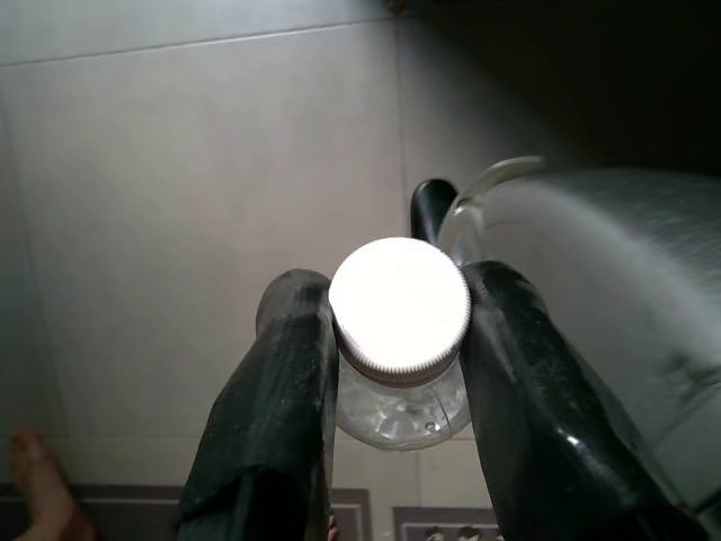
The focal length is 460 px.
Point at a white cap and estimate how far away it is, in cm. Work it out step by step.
Pixel: (399, 298)
Opposite edges: (385, 239), (418, 382)
Size in the image = sqrt((418 - 385)^2 + (382 - 239)^2) = 147 px
Real size: about 2.9 cm
Depth = focal length * real size / size in the image = 460 * 2.9 / 147 = 9.1 cm
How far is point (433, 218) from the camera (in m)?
0.584
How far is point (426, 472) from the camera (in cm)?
68.0
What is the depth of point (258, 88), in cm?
60.7
